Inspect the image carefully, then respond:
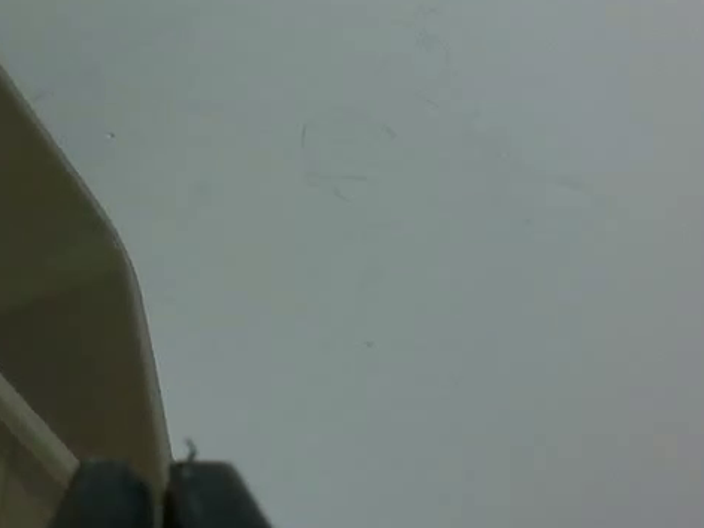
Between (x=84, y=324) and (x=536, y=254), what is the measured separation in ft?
0.827

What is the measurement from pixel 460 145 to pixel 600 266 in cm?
12.4

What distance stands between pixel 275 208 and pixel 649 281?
223mm

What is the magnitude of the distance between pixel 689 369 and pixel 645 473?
9.3cm

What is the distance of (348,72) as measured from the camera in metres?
0.646

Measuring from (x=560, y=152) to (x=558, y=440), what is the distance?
8.77 inches

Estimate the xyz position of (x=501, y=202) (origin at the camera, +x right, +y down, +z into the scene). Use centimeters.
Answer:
(7.6, -3.2, 72.0)

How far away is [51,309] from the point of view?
0.644 meters

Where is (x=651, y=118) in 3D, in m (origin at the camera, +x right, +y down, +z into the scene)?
(0.146, -0.073, 0.703)

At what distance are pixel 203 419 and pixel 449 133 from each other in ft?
0.741

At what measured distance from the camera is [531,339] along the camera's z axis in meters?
0.793

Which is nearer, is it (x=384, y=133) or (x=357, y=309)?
(x=384, y=133)

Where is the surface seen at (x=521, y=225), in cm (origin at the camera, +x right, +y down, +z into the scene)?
(8.8, -2.0, 73.4)

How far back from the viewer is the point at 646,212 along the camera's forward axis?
0.746 m

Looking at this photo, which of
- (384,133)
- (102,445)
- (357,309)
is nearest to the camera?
(102,445)

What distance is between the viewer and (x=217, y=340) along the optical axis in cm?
74.2

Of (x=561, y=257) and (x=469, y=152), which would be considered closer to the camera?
(x=469, y=152)

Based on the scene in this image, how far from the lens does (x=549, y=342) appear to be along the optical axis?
0.798 metres

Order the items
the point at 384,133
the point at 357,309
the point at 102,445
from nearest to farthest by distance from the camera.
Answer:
the point at 102,445 → the point at 384,133 → the point at 357,309

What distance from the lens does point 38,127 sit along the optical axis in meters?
0.594

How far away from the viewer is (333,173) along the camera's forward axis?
0.683m

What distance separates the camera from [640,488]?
903 millimetres
